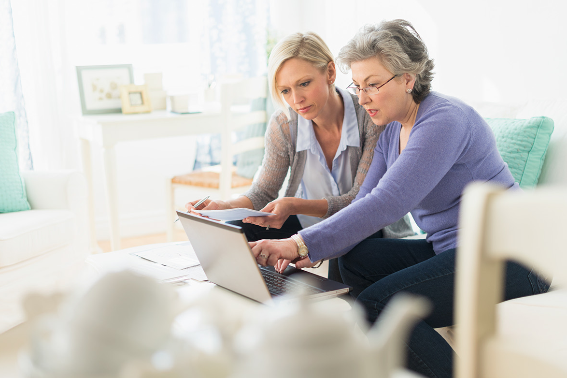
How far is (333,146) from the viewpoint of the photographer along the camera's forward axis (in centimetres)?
186

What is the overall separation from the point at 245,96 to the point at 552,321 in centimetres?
199

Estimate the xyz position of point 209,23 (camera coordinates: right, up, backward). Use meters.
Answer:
(-0.50, 1.11, -3.67)

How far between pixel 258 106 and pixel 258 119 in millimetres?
85

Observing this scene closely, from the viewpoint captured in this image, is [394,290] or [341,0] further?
[341,0]

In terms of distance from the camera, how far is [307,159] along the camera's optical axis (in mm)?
1870

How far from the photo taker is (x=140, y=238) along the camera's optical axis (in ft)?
12.1

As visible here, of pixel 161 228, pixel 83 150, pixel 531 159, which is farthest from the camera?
pixel 161 228

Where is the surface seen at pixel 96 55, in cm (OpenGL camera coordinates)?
(-119, 85, -347)

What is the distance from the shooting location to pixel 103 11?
346 cm

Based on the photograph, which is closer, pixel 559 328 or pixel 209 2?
pixel 559 328

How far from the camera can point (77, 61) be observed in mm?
3403

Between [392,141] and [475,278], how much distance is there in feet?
3.34

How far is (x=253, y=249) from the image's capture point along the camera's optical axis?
122cm

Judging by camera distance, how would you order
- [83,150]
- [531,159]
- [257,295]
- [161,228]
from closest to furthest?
[257,295]
[531,159]
[83,150]
[161,228]

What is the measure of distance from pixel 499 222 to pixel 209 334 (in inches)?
13.7

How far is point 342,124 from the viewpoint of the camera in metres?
1.85

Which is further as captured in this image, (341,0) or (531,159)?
(341,0)

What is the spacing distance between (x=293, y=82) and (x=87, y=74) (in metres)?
1.77

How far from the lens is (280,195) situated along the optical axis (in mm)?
2666

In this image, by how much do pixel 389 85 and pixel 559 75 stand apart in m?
0.98

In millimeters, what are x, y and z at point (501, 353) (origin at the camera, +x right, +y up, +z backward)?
(250, -188, -623)

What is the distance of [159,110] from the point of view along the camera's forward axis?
322 centimetres
